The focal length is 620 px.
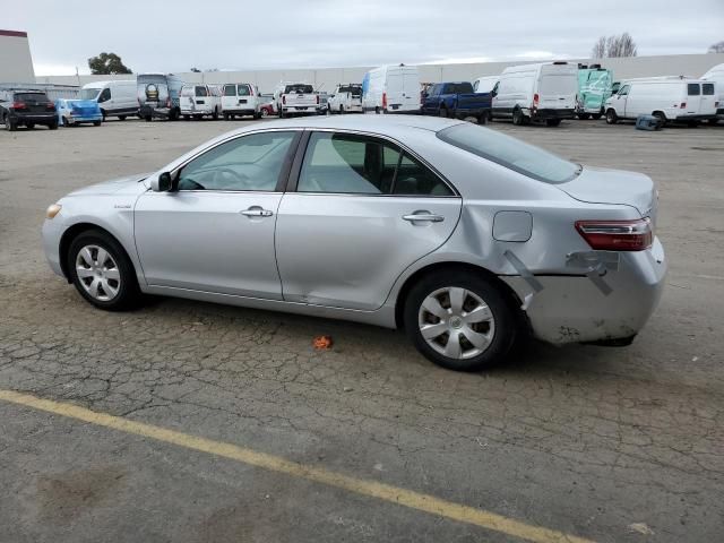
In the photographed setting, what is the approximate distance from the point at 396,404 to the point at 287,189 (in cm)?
161

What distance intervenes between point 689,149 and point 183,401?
57.5 feet

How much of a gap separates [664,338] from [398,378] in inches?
79.0

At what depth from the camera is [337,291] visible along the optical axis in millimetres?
4117

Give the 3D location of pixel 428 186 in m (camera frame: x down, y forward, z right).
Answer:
(-0.53, 3.85, 0.41)

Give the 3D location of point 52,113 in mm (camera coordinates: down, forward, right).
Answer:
(-7232, 28594, -14179)

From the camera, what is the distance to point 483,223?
3.64 meters

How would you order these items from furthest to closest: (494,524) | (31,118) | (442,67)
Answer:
(442,67) > (31,118) > (494,524)

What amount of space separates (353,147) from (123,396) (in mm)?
2109

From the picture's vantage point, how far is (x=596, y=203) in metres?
3.50

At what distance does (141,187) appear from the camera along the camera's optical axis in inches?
189

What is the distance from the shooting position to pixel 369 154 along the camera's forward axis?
13.3 ft

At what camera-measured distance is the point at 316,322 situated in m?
4.86

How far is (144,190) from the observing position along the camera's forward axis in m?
4.75

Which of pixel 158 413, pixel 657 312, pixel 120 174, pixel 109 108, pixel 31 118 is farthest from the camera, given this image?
pixel 109 108

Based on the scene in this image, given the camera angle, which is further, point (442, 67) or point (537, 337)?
point (442, 67)

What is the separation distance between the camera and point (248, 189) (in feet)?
14.3

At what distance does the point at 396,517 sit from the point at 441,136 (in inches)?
95.7

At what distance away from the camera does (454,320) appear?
382cm

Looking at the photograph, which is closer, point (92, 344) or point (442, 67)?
point (92, 344)

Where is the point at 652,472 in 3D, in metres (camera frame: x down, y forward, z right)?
(0.93, 2.90, 1.35)

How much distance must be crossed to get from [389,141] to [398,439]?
6.20ft

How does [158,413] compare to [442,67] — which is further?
[442,67]
